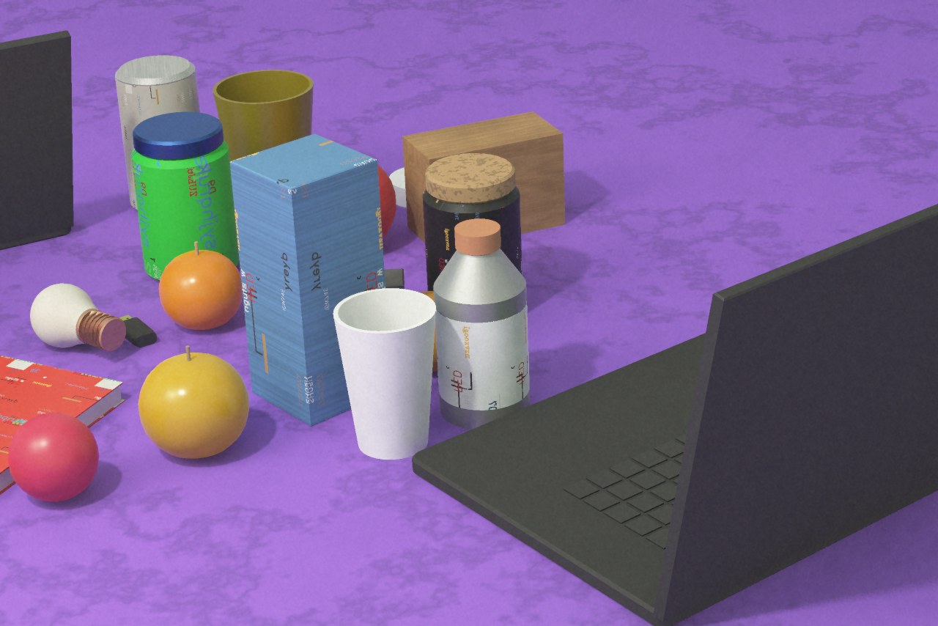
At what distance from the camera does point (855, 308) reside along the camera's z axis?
1.124 metres

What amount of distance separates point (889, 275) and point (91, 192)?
87.5 centimetres

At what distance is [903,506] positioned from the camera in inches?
50.32

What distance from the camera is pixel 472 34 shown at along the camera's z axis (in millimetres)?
2146

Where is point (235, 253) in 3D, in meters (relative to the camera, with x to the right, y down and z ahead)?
(-0.183, -0.046, 1.630)

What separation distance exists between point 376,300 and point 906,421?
356 millimetres

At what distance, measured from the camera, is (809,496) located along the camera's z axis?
1199mm

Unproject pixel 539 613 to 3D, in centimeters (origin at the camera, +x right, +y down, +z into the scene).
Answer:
(4.1, 17.2, 119.5)

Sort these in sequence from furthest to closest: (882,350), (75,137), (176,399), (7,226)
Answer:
(75,137), (7,226), (176,399), (882,350)

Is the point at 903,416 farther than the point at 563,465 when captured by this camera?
No

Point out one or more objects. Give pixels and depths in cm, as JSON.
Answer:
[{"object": "cup", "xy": [388, 368], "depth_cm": 132.4}, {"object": "box", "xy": [304, 265], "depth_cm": 135.7}]

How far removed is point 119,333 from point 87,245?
22.2 cm

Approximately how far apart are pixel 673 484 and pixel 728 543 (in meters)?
0.130

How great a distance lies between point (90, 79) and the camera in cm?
206.9

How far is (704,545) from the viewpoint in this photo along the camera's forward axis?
115.3 centimetres

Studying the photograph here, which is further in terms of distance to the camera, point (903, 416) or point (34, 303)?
point (34, 303)

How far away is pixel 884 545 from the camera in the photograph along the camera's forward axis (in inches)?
49.02

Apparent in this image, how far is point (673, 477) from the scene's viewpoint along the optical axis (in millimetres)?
1302
